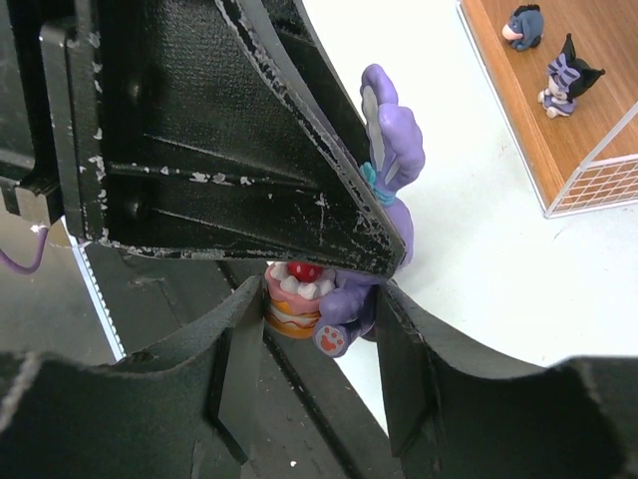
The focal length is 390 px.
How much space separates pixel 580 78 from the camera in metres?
0.330

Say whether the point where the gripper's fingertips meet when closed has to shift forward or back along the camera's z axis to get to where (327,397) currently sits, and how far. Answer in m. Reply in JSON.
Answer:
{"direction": "forward", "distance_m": 0.177}

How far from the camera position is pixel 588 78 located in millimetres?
328

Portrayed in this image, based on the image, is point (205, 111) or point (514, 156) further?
point (514, 156)

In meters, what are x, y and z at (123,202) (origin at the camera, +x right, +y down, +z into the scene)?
(-0.049, -0.010, 0.094)

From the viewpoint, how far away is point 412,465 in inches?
3.34

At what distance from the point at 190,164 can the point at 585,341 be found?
33.3cm

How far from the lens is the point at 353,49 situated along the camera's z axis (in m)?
0.475

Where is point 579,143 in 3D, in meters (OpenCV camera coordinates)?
(0.238, -0.092, 0.358)

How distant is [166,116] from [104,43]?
0.019 metres

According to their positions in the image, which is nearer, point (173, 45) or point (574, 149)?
point (173, 45)

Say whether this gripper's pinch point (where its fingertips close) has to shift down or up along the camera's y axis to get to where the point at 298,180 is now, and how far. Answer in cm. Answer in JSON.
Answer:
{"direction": "up", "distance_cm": 3.2}

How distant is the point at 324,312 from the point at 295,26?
0.289 feet

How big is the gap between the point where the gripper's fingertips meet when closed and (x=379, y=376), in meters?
0.203

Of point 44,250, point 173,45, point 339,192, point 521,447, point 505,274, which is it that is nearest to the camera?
point 521,447

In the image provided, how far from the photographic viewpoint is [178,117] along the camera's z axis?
87mm

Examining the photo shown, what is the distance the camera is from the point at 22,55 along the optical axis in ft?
0.231

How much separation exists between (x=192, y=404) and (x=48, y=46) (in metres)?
0.067

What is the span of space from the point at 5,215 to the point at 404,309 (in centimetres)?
54.4

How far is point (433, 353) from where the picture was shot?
78 mm

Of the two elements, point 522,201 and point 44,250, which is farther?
point 44,250

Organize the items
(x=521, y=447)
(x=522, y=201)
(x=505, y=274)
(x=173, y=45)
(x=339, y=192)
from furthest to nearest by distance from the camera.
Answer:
1. (x=522, y=201)
2. (x=505, y=274)
3. (x=339, y=192)
4. (x=173, y=45)
5. (x=521, y=447)

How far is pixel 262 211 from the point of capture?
102 millimetres

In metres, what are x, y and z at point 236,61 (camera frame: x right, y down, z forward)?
(-0.018, -0.037, 0.079)

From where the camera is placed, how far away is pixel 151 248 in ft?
0.327

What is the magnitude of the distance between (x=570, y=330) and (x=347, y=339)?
0.265 meters

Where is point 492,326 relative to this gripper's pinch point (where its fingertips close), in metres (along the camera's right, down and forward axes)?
(0.142, 0.053, 0.172)
